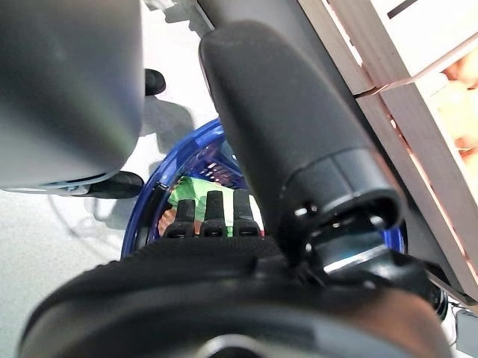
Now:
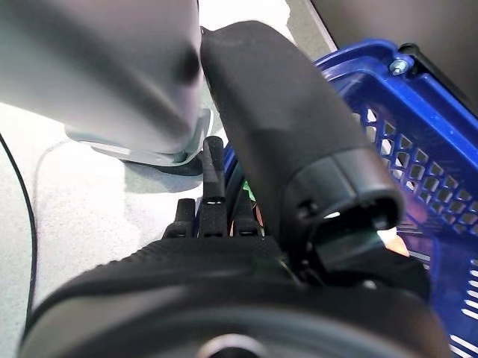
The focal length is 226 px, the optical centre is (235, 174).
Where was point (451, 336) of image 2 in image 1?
hidden
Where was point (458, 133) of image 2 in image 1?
hidden
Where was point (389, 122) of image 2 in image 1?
hidden
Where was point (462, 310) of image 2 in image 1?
hidden
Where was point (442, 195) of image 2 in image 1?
hidden
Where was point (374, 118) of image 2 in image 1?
hidden
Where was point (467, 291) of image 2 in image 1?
hidden
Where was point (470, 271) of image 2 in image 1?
hidden
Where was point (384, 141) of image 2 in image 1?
hidden
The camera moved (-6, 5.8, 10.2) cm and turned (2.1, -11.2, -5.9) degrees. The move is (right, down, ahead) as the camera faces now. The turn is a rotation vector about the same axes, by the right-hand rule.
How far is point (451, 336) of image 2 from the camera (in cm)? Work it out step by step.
In image 1: hidden, so can't triangulate
Depth ~ 30.7 cm
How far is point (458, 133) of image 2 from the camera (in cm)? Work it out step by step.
In image 1: hidden, so can't triangulate
Depth ~ 23.8 cm
